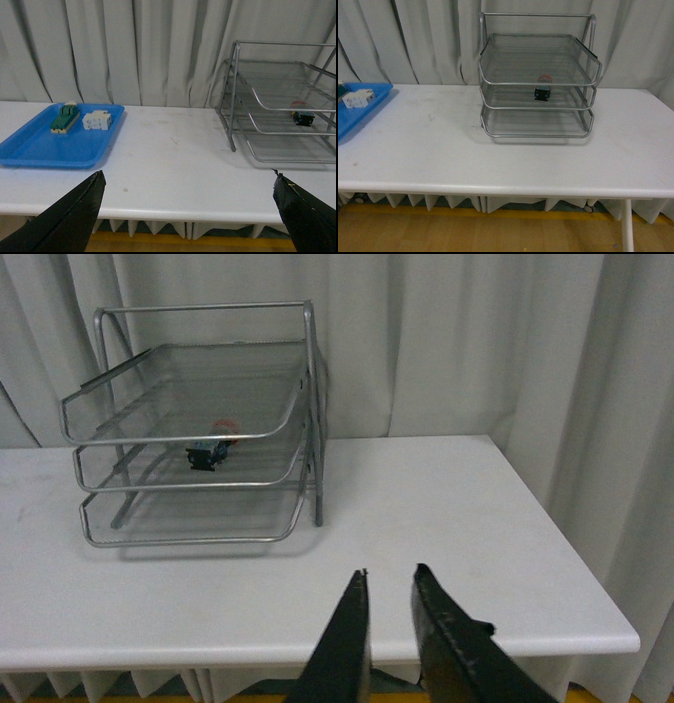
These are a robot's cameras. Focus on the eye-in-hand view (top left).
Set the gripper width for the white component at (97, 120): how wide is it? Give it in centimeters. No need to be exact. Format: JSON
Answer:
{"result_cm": 8}
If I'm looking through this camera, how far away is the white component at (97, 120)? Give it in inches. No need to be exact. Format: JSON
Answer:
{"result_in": 25}
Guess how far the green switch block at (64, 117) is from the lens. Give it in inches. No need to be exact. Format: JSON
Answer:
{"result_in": 25}
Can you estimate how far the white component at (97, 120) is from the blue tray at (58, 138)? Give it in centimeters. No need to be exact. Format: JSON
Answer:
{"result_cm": 12}
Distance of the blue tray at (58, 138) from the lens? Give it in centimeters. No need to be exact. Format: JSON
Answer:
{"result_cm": 59}
